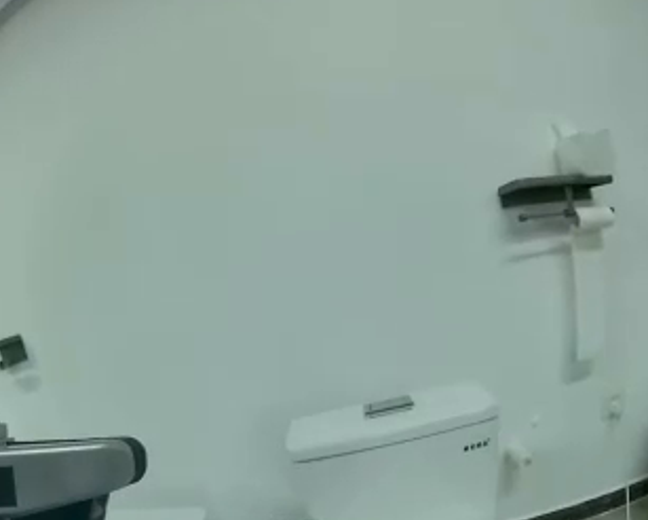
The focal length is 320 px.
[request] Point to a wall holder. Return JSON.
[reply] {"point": [554, 191]}
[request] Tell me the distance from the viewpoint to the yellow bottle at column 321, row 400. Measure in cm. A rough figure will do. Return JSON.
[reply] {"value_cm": null}
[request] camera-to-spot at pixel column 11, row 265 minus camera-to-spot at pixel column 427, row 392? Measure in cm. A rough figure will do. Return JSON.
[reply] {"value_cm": 34}
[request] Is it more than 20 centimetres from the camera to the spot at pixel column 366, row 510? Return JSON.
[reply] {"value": true}
